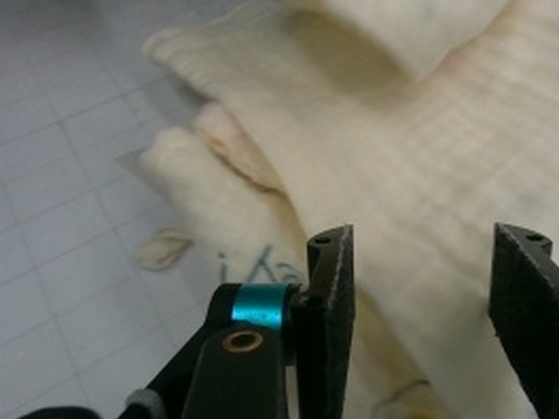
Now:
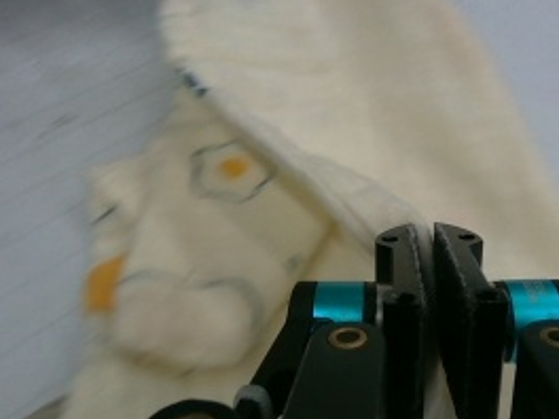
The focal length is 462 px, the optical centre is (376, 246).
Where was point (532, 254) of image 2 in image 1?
out of view
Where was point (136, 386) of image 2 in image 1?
hidden
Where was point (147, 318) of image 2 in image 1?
hidden
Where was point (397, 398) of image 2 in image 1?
on the gripper
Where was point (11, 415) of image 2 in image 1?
hidden
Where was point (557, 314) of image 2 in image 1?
on the gripper
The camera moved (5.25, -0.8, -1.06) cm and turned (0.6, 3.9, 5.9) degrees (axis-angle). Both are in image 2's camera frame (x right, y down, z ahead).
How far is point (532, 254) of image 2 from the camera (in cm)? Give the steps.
Match in image 1: out of view, so can't triangulate
Estimated depth ≈ 16.1 cm
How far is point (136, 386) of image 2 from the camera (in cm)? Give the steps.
Match in image 1: hidden, so can't triangulate
Estimated depth ≈ 11.7 cm
